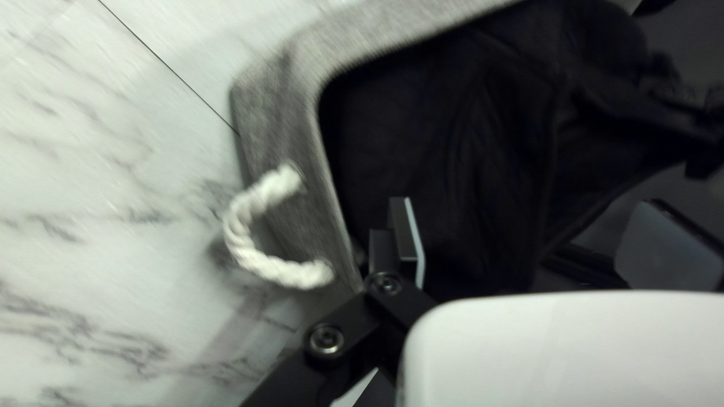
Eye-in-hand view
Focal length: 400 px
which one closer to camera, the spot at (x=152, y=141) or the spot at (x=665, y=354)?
The spot at (x=665, y=354)

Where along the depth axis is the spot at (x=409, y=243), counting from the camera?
11.6 centimetres

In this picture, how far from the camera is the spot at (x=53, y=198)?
25.8 centimetres

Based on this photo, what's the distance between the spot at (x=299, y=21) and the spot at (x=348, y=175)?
15.2 centimetres

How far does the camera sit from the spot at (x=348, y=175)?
25.3 centimetres

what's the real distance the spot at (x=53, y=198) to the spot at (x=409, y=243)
25.4 centimetres

